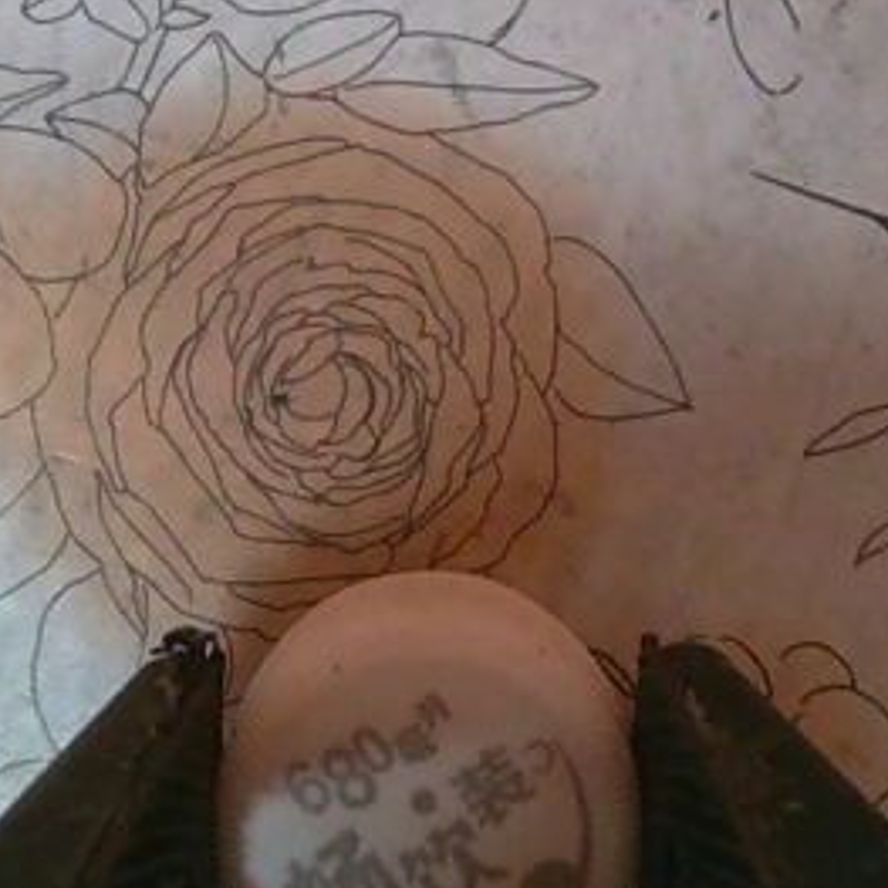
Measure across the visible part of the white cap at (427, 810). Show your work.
True size ≈ 2.8 cm
Opposite edges: (221, 810), (636, 810)
Apparent size = 636 - 221 = 415 px
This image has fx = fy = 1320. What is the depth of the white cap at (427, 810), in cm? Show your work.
Depth = focal length × true size / apparent size = 1320 × 2.8 / 415 = 8.9 cm
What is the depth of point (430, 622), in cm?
9.0
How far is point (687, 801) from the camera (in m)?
0.078
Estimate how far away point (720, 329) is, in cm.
9.9
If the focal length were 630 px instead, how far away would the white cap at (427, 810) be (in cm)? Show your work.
Depth = focal length × true size / apparent size = 630 × 2.8 / 415 = 4.3 cm
